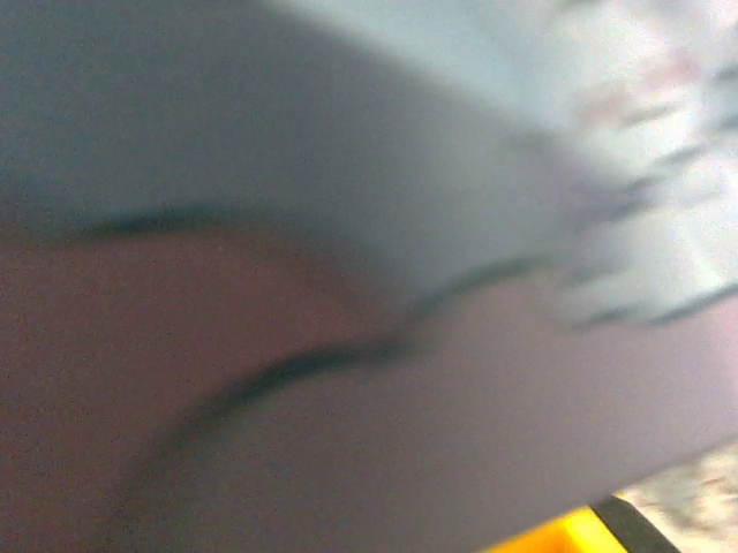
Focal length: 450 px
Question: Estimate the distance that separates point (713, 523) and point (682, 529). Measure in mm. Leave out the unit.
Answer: 17

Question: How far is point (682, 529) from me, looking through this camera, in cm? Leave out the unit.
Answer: 14.6

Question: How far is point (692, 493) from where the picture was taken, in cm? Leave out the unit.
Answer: 14.8

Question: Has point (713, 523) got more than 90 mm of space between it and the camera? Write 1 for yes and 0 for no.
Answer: 1

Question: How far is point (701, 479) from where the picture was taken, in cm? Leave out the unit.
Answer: 15.0

